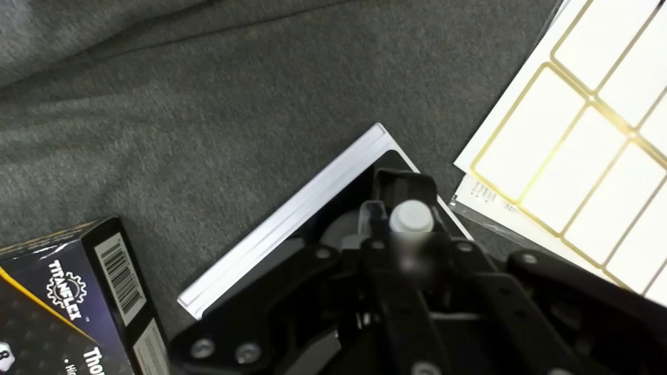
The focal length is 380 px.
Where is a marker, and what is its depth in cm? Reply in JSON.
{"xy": [411, 214], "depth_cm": 14.3}
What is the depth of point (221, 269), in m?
0.287
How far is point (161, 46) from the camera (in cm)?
26.6
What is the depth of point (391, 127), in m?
0.300
